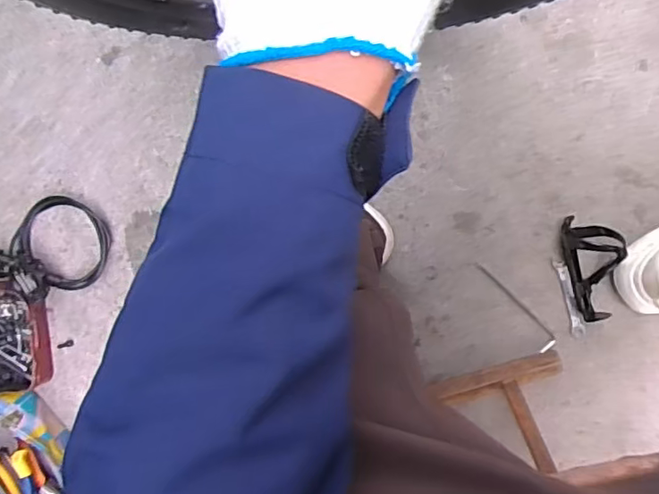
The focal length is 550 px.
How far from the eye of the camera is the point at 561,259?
0.763m

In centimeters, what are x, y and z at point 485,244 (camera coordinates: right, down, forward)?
(21.9, -0.4, 77.3)

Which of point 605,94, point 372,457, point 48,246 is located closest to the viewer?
point 372,457

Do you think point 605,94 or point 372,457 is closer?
point 372,457

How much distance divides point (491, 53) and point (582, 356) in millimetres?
439

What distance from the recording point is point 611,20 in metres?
0.726

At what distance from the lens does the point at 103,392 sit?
197 mm

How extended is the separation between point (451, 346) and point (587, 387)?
0.201m

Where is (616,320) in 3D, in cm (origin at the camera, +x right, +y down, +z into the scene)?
(40.3, 10.3, 77.2)

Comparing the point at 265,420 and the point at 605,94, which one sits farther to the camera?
the point at 605,94

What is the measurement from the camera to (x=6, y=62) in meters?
0.786

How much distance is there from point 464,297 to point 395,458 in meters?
0.504

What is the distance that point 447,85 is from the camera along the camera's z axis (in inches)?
28.91

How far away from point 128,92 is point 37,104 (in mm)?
129

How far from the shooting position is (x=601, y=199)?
754 millimetres

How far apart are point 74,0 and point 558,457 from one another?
0.834 metres

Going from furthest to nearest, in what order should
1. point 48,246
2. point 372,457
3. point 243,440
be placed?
point 48,246
point 372,457
point 243,440

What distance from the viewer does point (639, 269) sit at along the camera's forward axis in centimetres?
71.7

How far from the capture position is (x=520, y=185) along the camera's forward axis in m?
0.756

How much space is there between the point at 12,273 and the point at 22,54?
1.013ft

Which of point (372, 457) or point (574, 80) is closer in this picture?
point (372, 457)

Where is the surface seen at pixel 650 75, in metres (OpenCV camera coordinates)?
(0.423, -0.226, 0.726)

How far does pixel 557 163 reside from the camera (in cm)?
74.9
